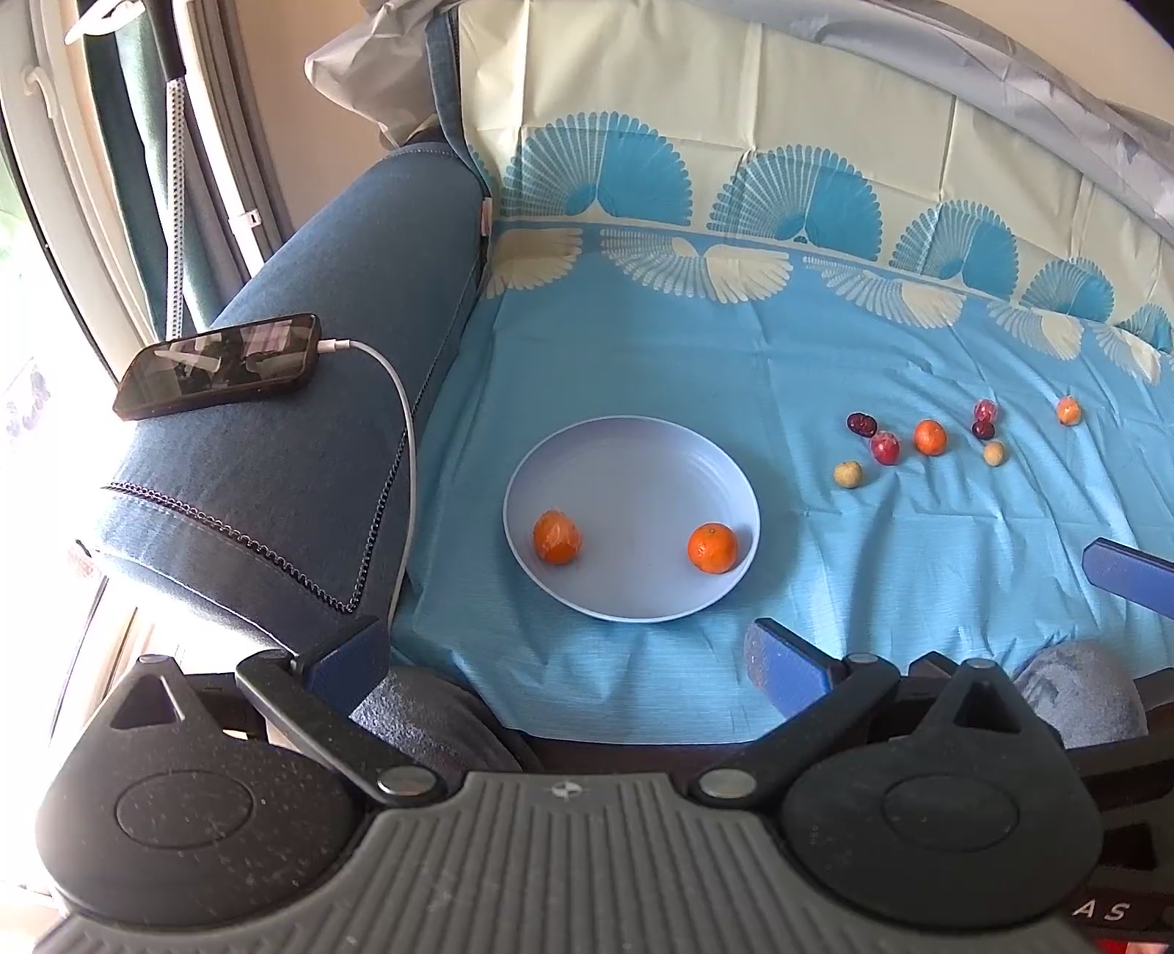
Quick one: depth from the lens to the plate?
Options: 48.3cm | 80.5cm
48.3cm
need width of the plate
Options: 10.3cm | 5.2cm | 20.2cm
20.2cm
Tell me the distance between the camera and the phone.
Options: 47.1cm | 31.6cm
31.6cm
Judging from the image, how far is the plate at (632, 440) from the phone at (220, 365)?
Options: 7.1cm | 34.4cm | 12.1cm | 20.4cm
34.4cm
